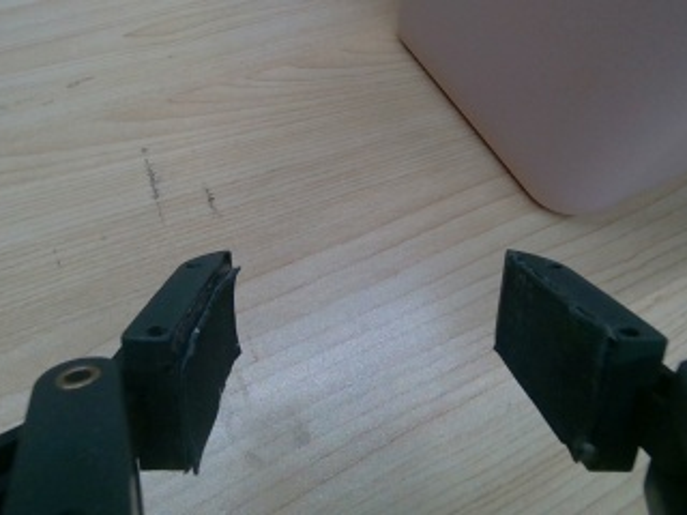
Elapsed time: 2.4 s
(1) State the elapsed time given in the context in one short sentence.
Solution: The elapsed time is 2.4 s.
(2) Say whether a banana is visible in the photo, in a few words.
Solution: No, there isn't one.
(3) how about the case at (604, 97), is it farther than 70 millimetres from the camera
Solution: Yes.
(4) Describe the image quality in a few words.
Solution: Slightly soft and grainy, with a faint glare.
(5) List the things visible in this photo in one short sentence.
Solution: Two black gripper fingers and part of a smooth pinkish object with a rounded corner are on view over a light wood-grain surface.
